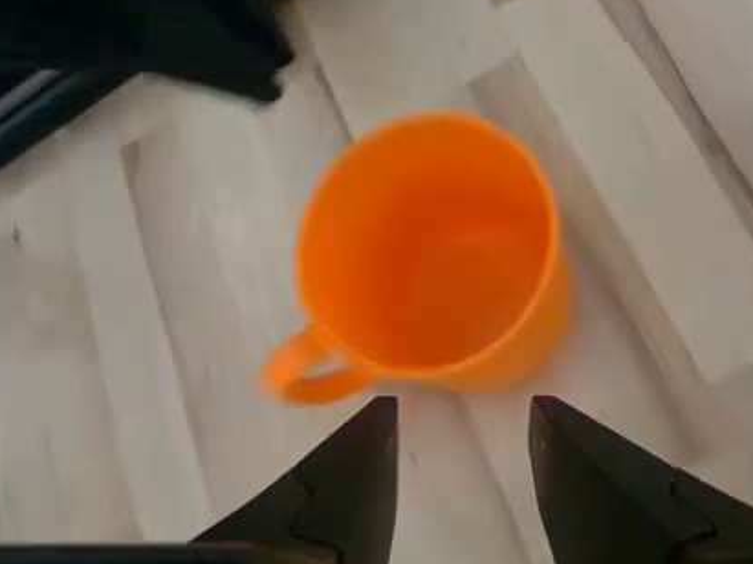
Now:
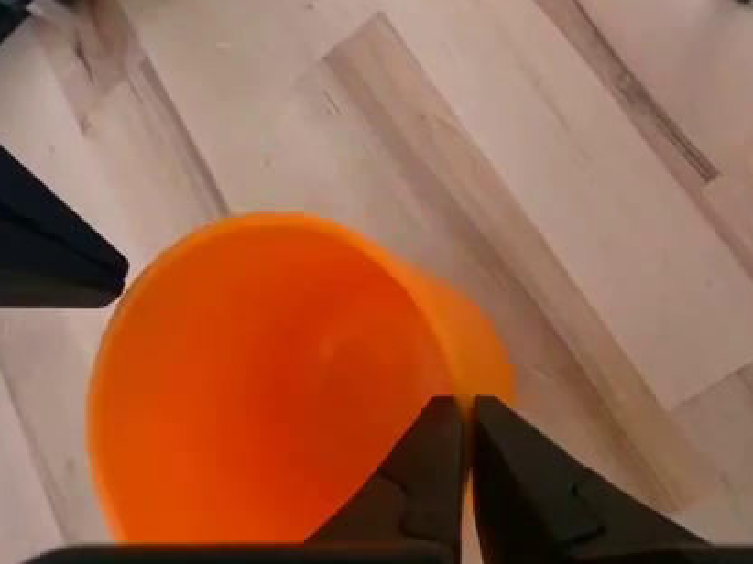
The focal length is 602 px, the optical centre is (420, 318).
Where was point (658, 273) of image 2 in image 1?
[714, 282]
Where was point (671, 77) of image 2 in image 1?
[744, 137]
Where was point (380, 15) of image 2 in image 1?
[517, 57]
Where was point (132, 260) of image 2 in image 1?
[284, 219]
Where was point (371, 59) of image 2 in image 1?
[506, 90]
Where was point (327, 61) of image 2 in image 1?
[469, 85]
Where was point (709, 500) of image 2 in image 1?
[732, 457]
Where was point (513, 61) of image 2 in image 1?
[621, 108]
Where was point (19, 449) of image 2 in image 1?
[162, 357]
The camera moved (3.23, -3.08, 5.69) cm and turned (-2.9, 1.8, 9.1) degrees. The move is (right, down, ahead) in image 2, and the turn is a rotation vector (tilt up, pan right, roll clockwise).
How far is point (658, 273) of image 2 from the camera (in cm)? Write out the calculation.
Same point in image 1: (714, 282)
Lens distortion: small
With the camera's turn undone = (714, 282) rotated by (2.9, -1.8, -9.1) degrees = (681, 208)
Parallax in y = 208 - 273 = -65 px
Pixels from centre = 208 - 318 = -110 px
Depth = (focal length · move down - pixels from centre · move ahead) / parallax = (602 · (-3.08) - (-110) · 5.69) / (-65) = (-1854.16 - (-625.9)) / (-65) = -1228.26 / (-65) = 18.9 cm
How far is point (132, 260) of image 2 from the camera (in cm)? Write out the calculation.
Same point in image 1: (284, 219)
Lens distortion: small
With the camera's turn undone = (284, 219) rotated by (2.9, -1.8, -9.1) degrees = (246, 211)
Parallax in x = 246 - 132 = 114 px
Pixels from centre = 246 - 420 = -174 px
Depth = (focal length · move right - pixels from centre · move ahead) / parallax = (602 · 3.23 - (-174) · 5.69) / 114 = (1944.46 - (-990.06)) / 114 = 2934.52 / 114 = 25.7 cm
